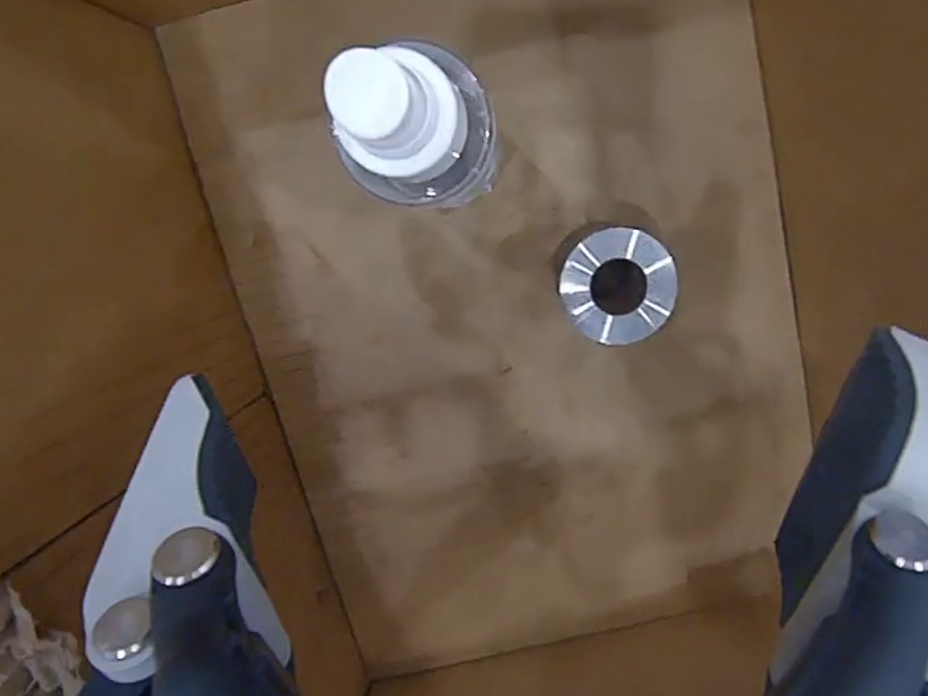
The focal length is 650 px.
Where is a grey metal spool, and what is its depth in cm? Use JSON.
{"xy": [617, 283], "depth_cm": 22.2}
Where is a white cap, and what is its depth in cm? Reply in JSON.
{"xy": [398, 118], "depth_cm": 11.5}
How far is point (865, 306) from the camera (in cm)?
20.5
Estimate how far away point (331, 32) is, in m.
0.239
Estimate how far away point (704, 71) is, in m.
0.246
